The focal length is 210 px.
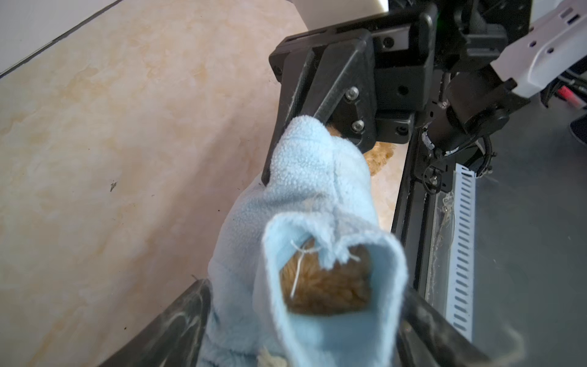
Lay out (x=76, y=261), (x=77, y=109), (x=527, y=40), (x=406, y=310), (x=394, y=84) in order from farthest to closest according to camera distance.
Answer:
(x=77, y=109) → (x=76, y=261) → (x=527, y=40) → (x=394, y=84) → (x=406, y=310)

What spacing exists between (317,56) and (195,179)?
0.896 ft

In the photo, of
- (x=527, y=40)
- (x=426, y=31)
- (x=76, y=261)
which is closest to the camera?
(x=426, y=31)

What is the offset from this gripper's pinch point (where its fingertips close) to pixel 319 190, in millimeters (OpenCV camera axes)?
(10, -45, -11)

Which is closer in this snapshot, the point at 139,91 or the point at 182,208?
the point at 182,208

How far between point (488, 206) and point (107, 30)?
0.81 m

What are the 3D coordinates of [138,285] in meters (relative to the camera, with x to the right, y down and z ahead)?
(-0.199, 0.131, 0.258)

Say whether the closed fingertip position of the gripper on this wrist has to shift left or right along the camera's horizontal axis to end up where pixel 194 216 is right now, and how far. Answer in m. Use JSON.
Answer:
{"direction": "left", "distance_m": 0.148}

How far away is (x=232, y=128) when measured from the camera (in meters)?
0.37

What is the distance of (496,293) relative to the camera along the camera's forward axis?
0.30 m

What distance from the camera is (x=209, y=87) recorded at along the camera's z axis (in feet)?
1.31

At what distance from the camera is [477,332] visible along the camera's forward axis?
280mm

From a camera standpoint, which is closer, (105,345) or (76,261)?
(105,345)

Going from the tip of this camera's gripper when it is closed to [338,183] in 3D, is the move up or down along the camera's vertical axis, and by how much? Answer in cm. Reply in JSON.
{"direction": "up", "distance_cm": 4.7}

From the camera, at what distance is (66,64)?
0.38 m

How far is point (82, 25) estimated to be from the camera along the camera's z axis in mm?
431

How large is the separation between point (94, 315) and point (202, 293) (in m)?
0.27

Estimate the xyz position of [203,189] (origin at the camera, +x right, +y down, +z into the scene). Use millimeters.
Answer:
(-144, 21, 317)

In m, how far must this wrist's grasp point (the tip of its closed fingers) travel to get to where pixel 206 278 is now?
0.04

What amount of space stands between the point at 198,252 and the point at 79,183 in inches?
7.98

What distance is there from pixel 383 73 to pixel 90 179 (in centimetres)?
40.5

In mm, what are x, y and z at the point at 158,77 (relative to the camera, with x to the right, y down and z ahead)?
(-266, -175, 394)

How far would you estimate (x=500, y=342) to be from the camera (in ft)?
0.91

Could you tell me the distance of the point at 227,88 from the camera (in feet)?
1.32

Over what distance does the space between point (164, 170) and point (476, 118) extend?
0.47 metres

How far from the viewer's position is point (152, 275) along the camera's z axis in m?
0.26

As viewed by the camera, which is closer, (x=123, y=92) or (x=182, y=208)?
(x=182, y=208)
